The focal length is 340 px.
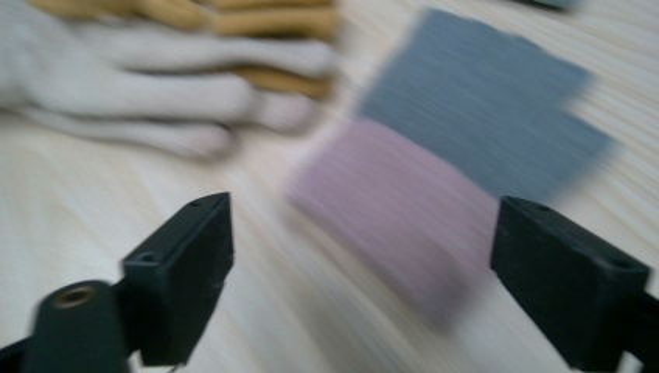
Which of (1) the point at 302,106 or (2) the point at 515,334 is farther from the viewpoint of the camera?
(1) the point at 302,106

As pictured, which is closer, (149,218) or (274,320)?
(274,320)

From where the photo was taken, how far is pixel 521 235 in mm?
84

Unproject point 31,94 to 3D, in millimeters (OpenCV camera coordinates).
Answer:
(-159, -49, 179)

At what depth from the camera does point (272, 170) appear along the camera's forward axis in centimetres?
16.0

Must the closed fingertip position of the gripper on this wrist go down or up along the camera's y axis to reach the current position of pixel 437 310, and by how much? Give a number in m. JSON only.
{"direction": "down", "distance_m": 0.035}

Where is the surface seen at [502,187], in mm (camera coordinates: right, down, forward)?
(69, 0, 134)

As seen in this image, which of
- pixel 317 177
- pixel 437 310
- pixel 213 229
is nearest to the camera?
pixel 213 229

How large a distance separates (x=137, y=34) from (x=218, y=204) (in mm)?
137

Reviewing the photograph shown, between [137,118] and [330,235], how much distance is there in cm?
11.9

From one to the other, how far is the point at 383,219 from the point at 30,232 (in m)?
0.158

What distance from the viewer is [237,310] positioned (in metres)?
0.133

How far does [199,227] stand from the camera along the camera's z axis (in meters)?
0.075

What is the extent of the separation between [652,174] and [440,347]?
0.123 metres

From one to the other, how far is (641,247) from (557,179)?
4.4cm

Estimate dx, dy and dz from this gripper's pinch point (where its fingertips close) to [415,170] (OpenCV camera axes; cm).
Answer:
(2.6, -1.3, 2.4)

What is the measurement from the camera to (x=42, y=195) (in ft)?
0.525

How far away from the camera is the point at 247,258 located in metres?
0.142

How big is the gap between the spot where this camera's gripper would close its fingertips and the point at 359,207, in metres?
0.016

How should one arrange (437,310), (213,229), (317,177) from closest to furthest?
(213,229)
(437,310)
(317,177)

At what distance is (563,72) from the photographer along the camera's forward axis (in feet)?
0.553

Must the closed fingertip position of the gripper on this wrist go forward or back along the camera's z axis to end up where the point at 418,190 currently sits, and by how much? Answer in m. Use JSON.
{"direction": "forward", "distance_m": 0.020}

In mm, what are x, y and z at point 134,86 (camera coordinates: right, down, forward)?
(-98, -51, 170)

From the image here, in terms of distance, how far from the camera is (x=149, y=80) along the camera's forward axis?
0.557ft

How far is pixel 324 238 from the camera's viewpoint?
0.472ft

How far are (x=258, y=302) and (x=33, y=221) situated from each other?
11.4cm
